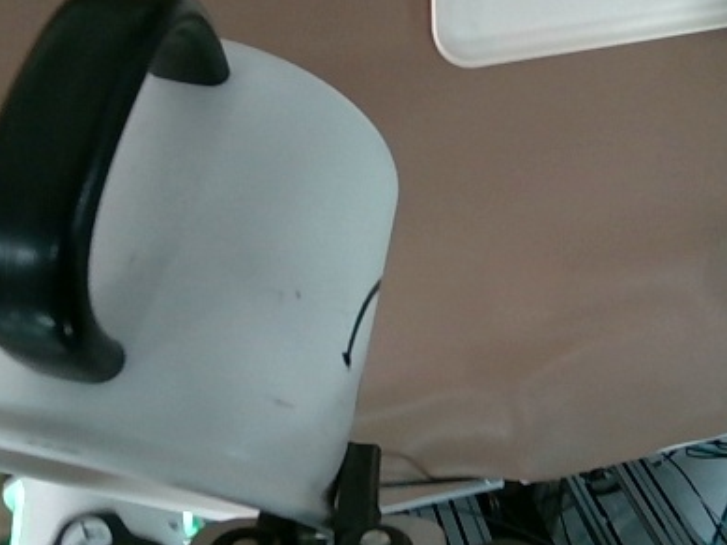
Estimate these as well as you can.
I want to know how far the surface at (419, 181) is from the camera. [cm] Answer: Maybe 58.5 centimeters.
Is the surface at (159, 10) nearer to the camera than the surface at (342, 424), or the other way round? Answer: Should be the surface at (159, 10).
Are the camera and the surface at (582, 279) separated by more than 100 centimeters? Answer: Nope
